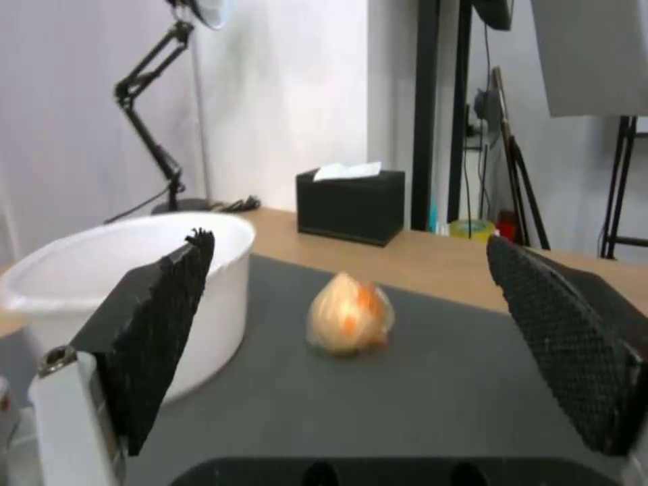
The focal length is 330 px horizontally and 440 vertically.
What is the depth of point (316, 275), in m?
0.532
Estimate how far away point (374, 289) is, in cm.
36.7
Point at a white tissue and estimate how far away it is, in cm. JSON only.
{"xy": [334, 171], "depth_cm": 66.5}
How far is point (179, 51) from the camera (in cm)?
74.3
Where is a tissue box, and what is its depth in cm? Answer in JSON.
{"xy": [356, 210], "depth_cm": 64.1}
